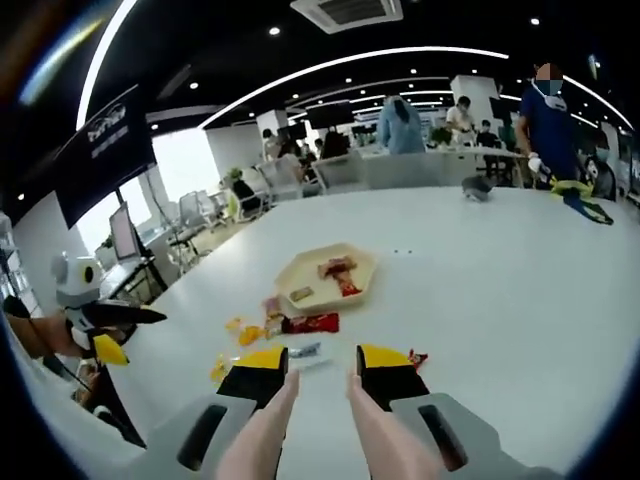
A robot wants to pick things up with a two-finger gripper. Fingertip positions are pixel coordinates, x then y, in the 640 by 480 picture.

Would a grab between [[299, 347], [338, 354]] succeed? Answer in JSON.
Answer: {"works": false, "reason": "slips"}

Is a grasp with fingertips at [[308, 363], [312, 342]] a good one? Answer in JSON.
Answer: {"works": true}

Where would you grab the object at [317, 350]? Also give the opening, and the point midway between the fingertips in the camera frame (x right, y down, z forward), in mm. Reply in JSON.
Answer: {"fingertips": [[310, 369], [311, 336]], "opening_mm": 62, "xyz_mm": [-19, 156, 290]}

